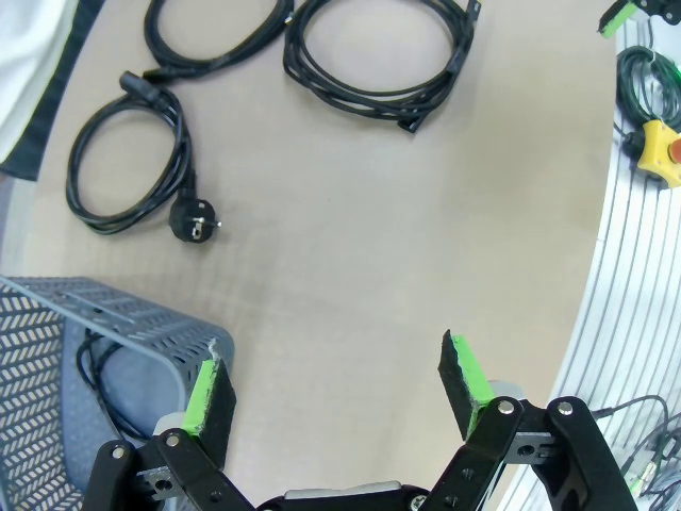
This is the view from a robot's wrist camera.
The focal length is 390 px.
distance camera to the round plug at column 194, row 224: 30.2 centimetres.
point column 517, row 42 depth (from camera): 31.2 centimetres.
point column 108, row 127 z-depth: 33.7 centimetres.
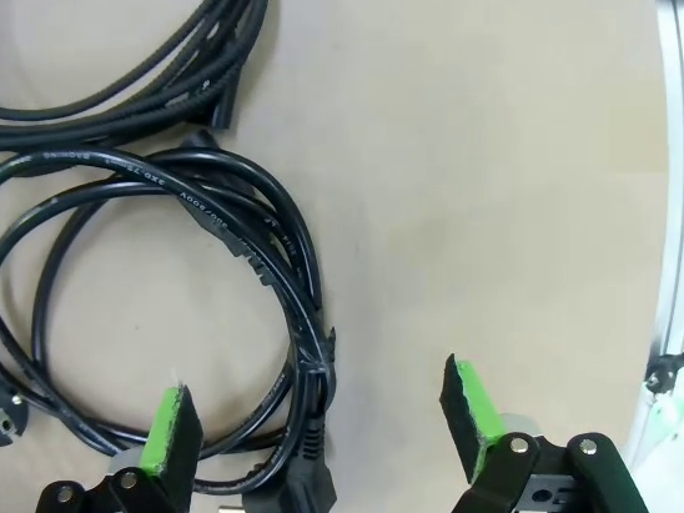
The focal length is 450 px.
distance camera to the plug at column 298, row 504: 17.5 centimetres.
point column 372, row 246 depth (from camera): 17.7 centimetres.
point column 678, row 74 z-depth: 30.3 centimetres.
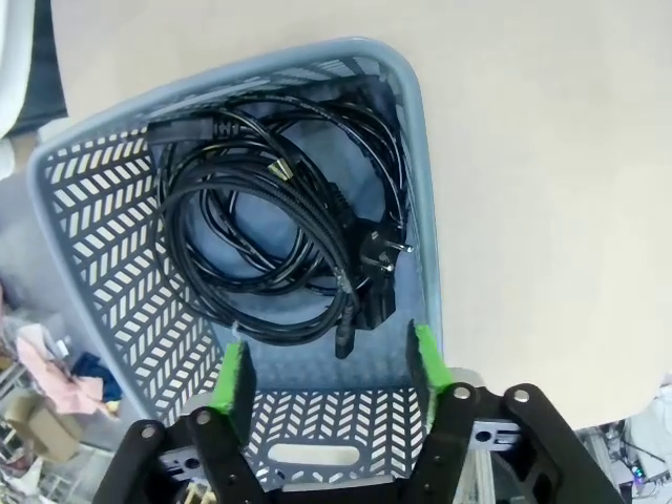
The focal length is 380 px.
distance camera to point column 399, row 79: 12.6 centimetres.
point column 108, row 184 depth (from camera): 24.0 centimetres.
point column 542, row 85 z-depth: 22.1 centimetres.
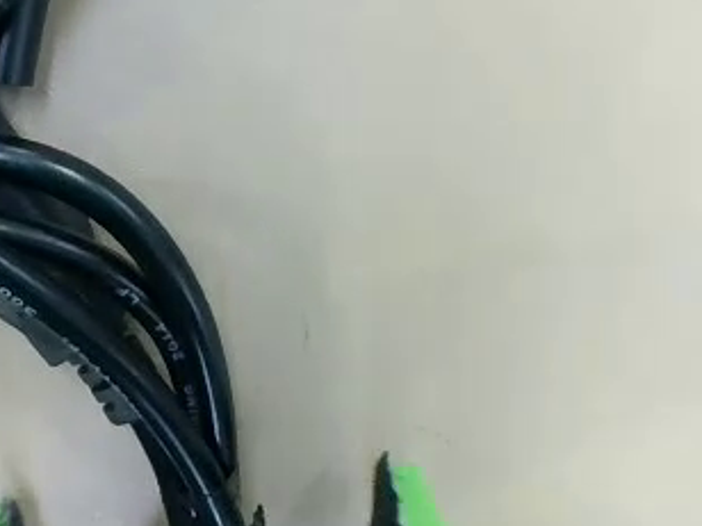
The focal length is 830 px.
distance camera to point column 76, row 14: 12.8 centimetres.
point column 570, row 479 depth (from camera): 17.4 centimetres.
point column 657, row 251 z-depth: 16.4 centimetres.
